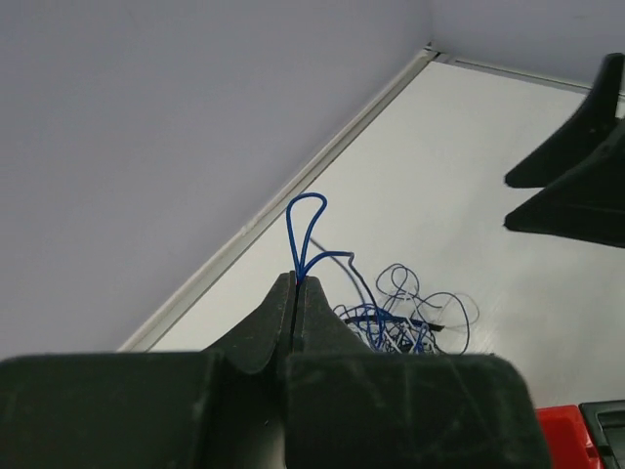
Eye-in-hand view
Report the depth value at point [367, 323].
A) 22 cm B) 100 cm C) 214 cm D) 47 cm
D)
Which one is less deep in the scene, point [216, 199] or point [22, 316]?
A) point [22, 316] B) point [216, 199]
A)
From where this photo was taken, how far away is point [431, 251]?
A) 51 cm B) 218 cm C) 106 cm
A)
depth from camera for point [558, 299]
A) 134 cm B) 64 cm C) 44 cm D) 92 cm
C)
